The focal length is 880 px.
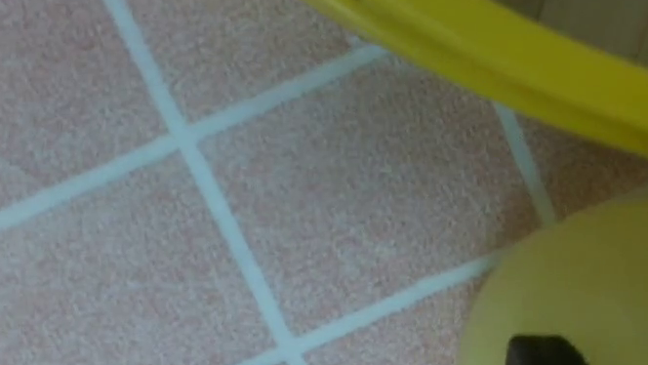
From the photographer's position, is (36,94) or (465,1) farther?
(36,94)

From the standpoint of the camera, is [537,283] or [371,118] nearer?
[537,283]

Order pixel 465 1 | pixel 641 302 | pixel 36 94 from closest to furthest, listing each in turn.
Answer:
pixel 465 1, pixel 641 302, pixel 36 94

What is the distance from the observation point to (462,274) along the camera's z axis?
0.490 feet

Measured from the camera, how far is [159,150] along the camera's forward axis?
0.14m

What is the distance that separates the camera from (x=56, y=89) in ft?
0.46

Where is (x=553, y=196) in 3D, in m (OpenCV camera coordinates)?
(0.038, 0.002, 0.147)

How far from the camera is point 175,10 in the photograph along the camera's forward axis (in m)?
0.14

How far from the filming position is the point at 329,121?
14.3 centimetres

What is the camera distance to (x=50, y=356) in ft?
0.48

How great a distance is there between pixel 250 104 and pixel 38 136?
0.03m

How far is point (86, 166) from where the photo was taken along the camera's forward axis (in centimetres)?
14.1

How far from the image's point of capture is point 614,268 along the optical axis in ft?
0.39

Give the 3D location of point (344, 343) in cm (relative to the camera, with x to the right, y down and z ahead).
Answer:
(0.3, 2.7, 14.9)

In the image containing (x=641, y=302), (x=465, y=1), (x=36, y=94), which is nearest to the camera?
(x=465, y=1)

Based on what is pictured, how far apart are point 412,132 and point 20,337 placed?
7.2 cm

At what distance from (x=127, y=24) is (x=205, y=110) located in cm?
1.8

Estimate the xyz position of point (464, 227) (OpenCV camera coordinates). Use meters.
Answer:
(0.024, 0.008, 0.148)

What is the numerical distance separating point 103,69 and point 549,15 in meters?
0.07

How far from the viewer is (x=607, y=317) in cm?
11.3

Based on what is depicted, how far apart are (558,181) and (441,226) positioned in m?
0.02

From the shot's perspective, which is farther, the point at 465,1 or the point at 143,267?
the point at 143,267

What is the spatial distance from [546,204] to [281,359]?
2.03 inches
